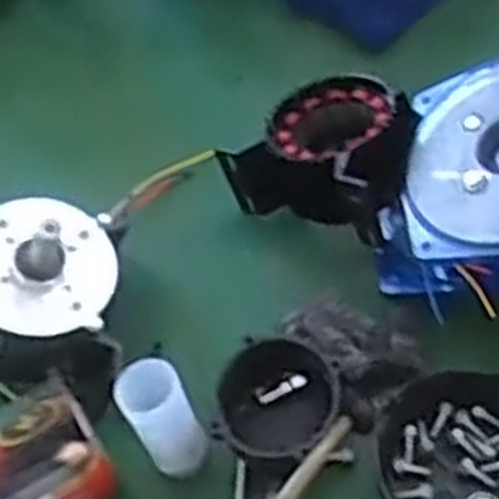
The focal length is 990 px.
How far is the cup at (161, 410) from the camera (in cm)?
77.1
